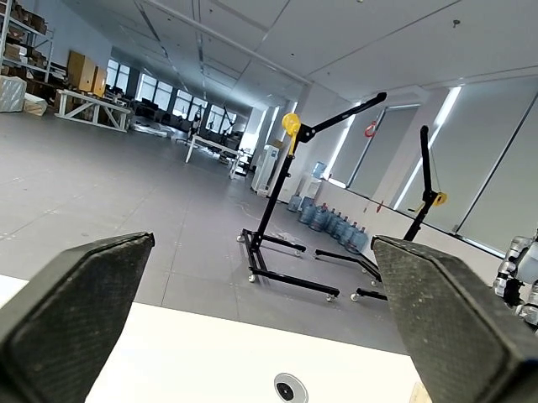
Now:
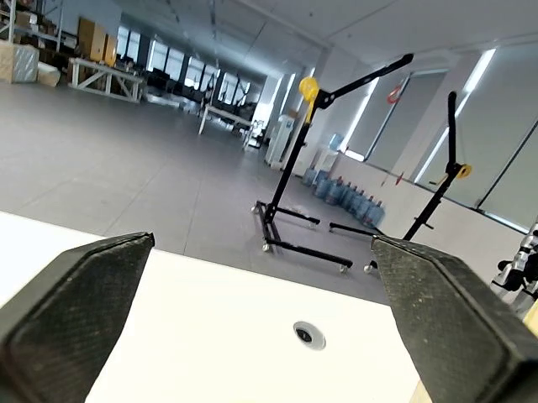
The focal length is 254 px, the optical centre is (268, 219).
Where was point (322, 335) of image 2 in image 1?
[304, 389]
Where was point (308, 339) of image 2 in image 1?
[290, 396]
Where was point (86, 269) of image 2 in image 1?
on the gripper
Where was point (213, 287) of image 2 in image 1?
[192, 342]
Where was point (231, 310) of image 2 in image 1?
[210, 368]
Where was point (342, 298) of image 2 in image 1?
[325, 343]
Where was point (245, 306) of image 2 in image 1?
[224, 362]
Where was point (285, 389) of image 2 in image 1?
out of view
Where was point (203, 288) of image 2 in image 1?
[181, 344]
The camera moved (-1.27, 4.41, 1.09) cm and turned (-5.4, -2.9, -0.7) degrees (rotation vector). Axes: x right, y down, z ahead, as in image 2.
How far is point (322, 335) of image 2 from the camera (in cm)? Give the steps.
In image 1: (304, 389)
Lens distortion: small
Corrected for the turn = (304, 389) rotated by (5.4, 2.9, 0.7) degrees = (313, 358)
Parallax in y = 358 - 335 = 23 px
Pixels from centre = 358 - 219 = 139 px
Depth = (focal length * move down - pixels from centre * move ahead) / parallax = (254 * 4.41 - 139 * 1.09) / 23 = (1120.14 - 151.51) / 23 = 968.63 / 23 = 42.1 cm
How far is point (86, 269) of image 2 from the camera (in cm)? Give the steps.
In image 1: it moves with the camera, so can't triangulate
Depth by eye ~ 6.3 cm
